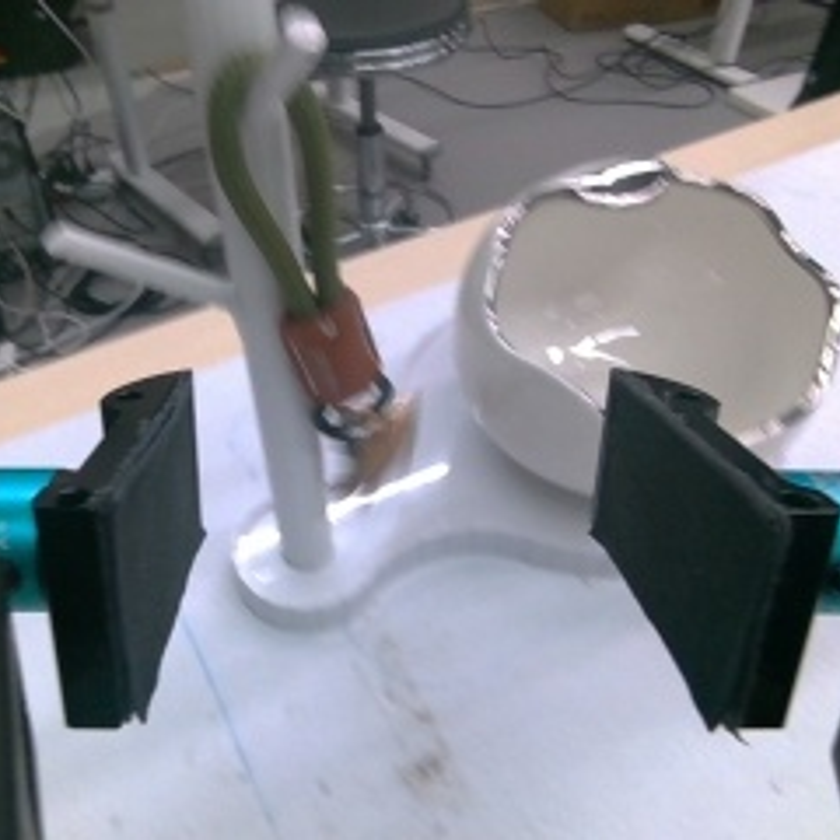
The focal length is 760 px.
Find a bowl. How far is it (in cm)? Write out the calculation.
Pixel: (638, 271)
Edge pixels: (456, 366), (821, 268)
Size in the image = √((821 − 456)² + (366 − 268)²) = 378 px
True size ≈ 14.7 cm
Depth = focal length × true size ÷ size in the image = 760 × 14.7 ÷ 378 = 29.6 cm
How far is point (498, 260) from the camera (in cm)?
26.9
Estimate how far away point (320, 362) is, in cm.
21.0
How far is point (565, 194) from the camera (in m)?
0.29
